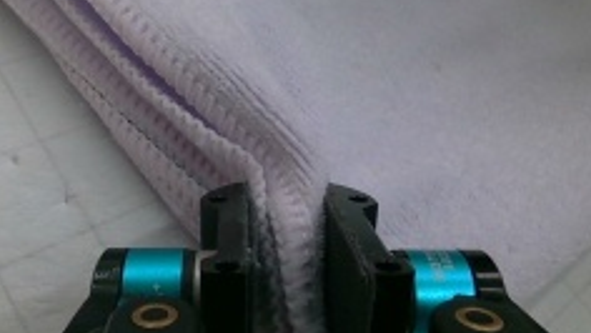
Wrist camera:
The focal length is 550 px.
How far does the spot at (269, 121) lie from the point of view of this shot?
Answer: Roughly 100 millimeters
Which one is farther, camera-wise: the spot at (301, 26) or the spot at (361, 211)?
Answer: The spot at (301, 26)
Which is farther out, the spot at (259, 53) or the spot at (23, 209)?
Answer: The spot at (259, 53)
